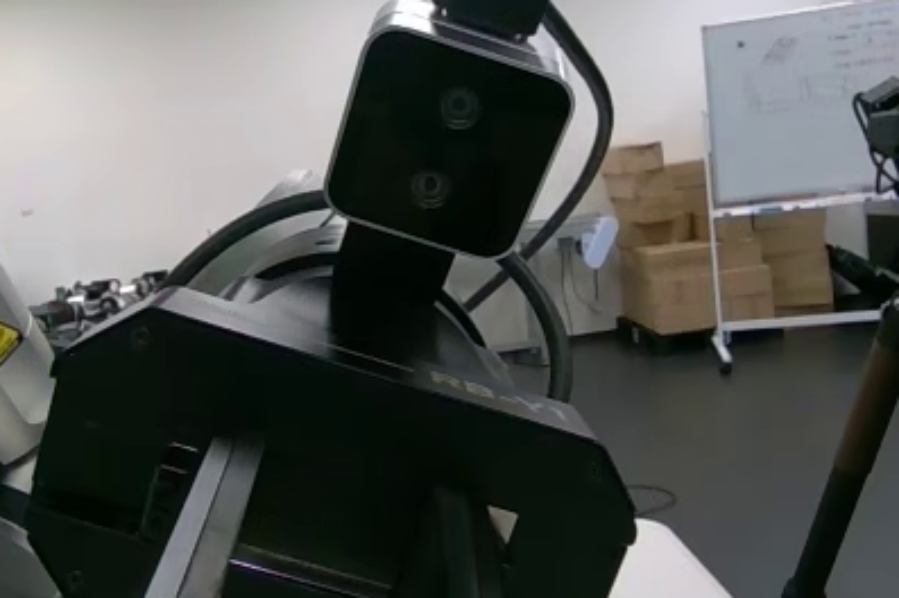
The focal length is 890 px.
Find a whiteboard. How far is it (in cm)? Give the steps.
Position in the image: (775, 107)
Edge pixels: (805, 9), (824, 194)
Span in pixels = √((824 − 805)² + (194 − 9)²) = 186 px
Actual span ≈ 84.8 cm
Distance from the camera = focal length × actual span / span in pixels = 890 × 84.8 / 186 = 405.8 cm
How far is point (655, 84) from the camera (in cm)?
481.7
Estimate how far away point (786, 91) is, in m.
4.087
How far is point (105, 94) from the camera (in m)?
4.777
